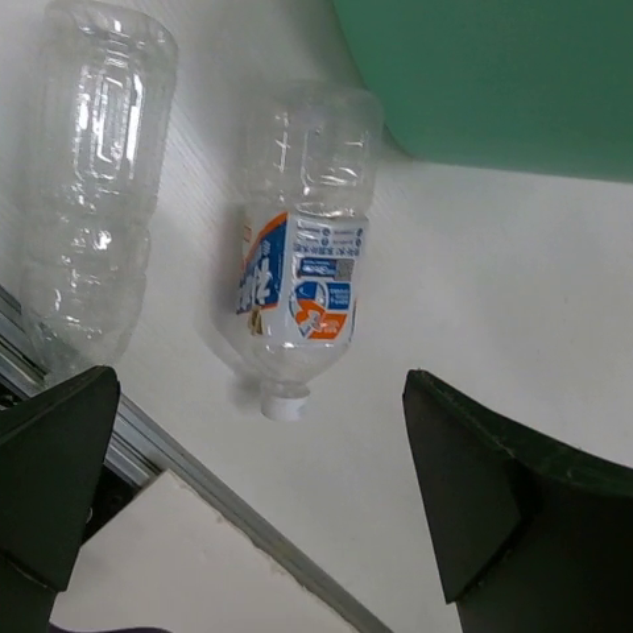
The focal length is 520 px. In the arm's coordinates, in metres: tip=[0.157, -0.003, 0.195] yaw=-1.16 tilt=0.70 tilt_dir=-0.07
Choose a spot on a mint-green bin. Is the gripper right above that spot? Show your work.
Mint-green bin: at (590, 89)
Spot straight below the gripper: (160, 270)
Gap right in the picture ≈ 0.127 m
Gap up in the picture ≈ 0.086 m
Picture right, in the arm's axes = (cos(yaw), sin(yaw)) = (cos(-1.16), sin(-1.16)) = (0.399, -0.917)
Picture up, in the arm's axes = (-sin(yaw), cos(yaw)) = (0.917, 0.399)
Move = gap right × picture right + gap up × picture up = 0.127 × (0.399, -0.917) + 0.086 × (0.917, 0.399) = (0.130, -0.082) m
New position = tip + move = (0.157, -0.003) + (0.130, -0.082) = (0.287, -0.085) m
Distance to move = √(0.130² + (-0.082)²) = 0.154 m
Lined up (within 0.02 m)? 0.154 ≥ 0.02, so no
